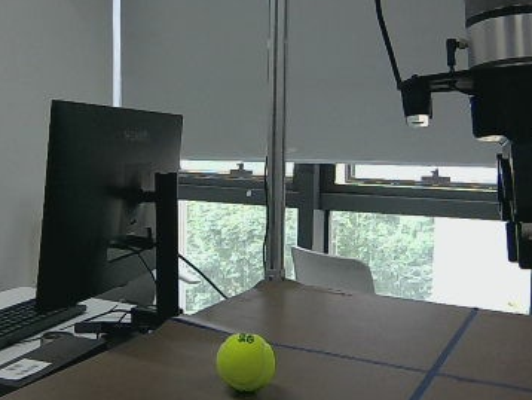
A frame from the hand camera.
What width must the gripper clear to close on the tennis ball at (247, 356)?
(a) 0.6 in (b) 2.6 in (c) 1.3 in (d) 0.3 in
(b) 2.6 in
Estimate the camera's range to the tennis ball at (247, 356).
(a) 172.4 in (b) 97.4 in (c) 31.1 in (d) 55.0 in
(c) 31.1 in
